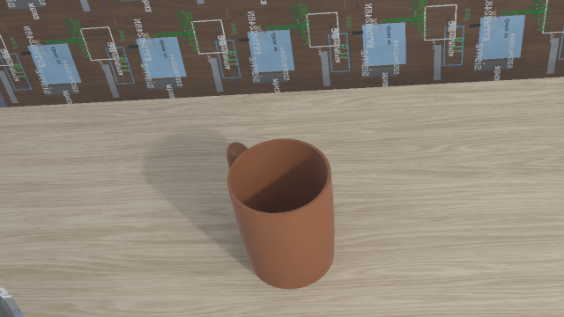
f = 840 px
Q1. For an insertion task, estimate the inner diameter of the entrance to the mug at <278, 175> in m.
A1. 0.07

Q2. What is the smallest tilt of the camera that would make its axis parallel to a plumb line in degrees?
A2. 45

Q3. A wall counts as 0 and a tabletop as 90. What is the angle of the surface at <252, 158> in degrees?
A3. 0

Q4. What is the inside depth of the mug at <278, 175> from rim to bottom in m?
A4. 0.09

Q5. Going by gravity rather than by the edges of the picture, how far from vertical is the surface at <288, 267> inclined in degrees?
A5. 3

